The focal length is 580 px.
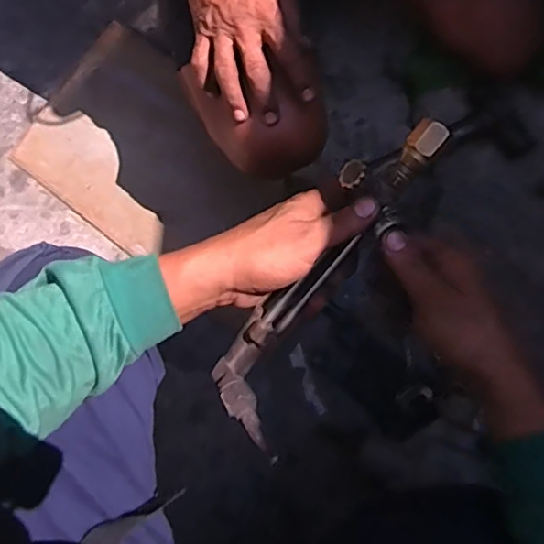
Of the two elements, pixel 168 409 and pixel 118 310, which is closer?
pixel 118 310

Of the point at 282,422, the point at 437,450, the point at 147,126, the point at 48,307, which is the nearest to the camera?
the point at 48,307

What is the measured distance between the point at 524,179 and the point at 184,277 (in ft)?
2.05

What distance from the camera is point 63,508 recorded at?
468 mm

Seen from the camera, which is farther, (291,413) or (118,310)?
(291,413)

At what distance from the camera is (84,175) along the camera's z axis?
86.4cm

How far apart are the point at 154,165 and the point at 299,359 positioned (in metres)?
0.35

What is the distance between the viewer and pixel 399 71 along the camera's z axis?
883 mm

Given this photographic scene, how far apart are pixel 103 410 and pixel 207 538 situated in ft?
1.14

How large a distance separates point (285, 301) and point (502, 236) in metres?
0.50

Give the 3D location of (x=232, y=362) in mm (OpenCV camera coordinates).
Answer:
(-33, 74, 475)

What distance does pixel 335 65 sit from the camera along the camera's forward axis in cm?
90.1

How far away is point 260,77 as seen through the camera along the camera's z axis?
543 millimetres

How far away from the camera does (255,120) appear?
57.5 cm

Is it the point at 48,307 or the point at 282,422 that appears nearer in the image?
the point at 48,307

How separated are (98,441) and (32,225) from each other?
1.594 ft

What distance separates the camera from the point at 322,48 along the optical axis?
2.961 feet

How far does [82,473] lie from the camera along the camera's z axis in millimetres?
472

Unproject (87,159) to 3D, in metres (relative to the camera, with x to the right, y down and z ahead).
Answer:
(-0.277, -0.168, 0.865)

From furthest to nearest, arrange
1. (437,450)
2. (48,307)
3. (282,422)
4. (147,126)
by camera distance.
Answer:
(147,126)
(282,422)
(437,450)
(48,307)

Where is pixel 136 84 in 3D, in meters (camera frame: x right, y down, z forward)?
(-0.206, -0.283, 0.873)

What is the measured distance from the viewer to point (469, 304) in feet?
1.23

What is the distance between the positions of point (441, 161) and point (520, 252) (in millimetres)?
177
